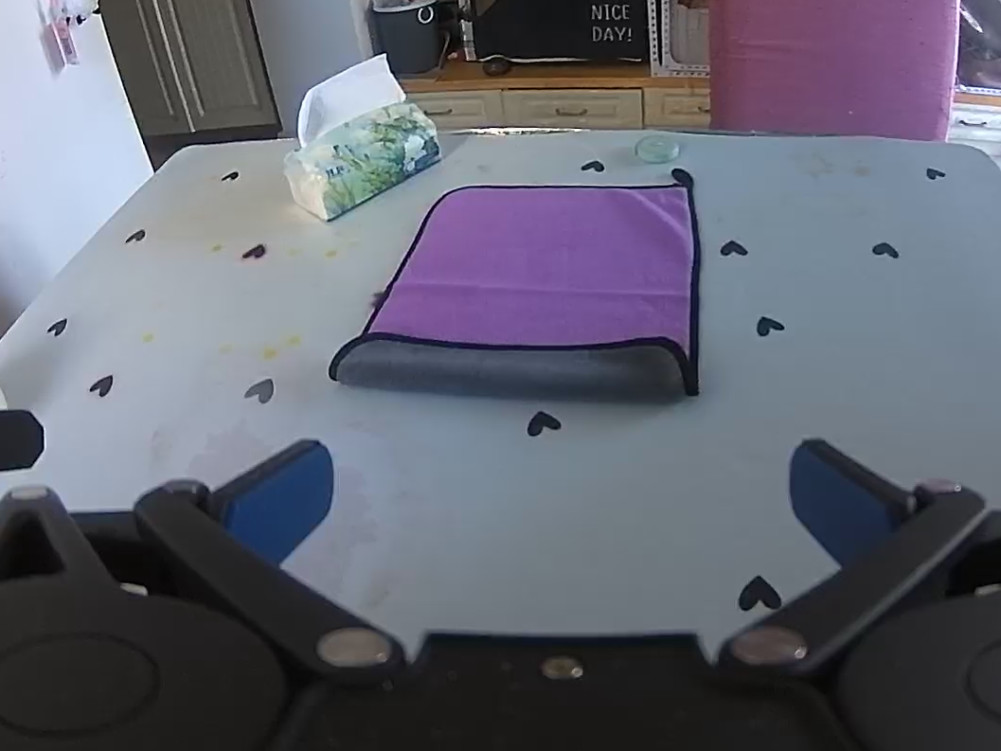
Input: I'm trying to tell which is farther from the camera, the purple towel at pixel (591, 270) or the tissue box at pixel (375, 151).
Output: The tissue box is farther.
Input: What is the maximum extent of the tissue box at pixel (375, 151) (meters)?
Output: About 0.191 meters.
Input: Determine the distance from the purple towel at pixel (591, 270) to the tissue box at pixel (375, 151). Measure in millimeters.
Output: The distance is about 312 millimeters.
